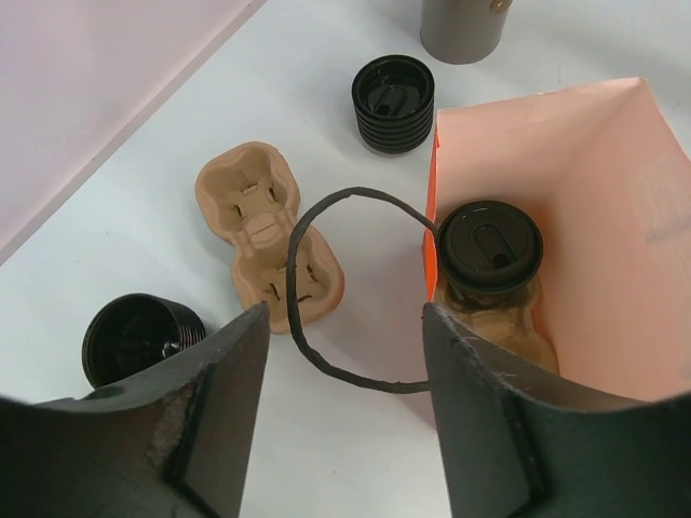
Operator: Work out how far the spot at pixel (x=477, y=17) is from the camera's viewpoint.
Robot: Measured from the camera, the spot at pixel (x=477, y=17) is 0.470 meters away.
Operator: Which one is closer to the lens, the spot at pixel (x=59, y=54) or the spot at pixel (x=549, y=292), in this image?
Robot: Between the spot at pixel (x=59, y=54) and the spot at pixel (x=549, y=292), the one more in the foreground is the spot at pixel (x=549, y=292).
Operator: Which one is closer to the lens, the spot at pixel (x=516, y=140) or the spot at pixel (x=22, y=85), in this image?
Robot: In the depth comparison of the spot at pixel (x=516, y=140) and the spot at pixel (x=22, y=85), the closer one is the spot at pixel (x=516, y=140).
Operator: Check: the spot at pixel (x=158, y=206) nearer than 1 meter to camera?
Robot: yes
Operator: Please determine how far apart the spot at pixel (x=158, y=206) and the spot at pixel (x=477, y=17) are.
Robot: The real-world distance between the spot at pixel (x=158, y=206) and the spot at pixel (x=477, y=17) is approximately 0.445 meters.
